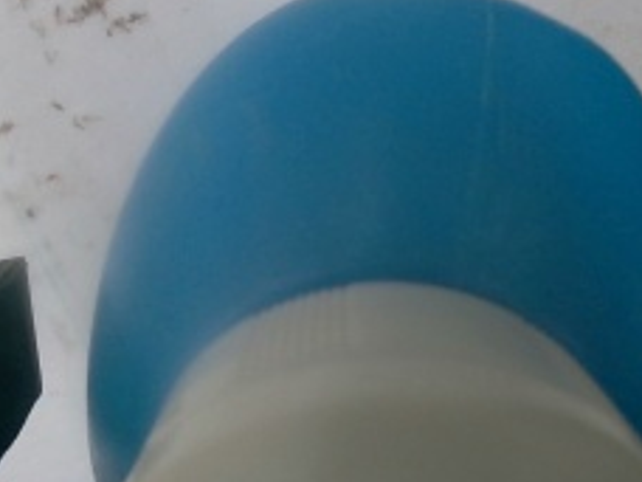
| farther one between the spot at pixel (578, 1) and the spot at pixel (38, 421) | The spot at pixel (38, 421) |
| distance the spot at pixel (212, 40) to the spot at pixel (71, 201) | 0.077 m |
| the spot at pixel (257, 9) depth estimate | 0.195 m |
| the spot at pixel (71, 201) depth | 0.214 m |
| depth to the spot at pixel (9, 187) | 0.213 m |
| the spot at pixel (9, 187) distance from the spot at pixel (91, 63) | 0.056 m |
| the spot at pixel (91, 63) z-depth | 0.200 m |
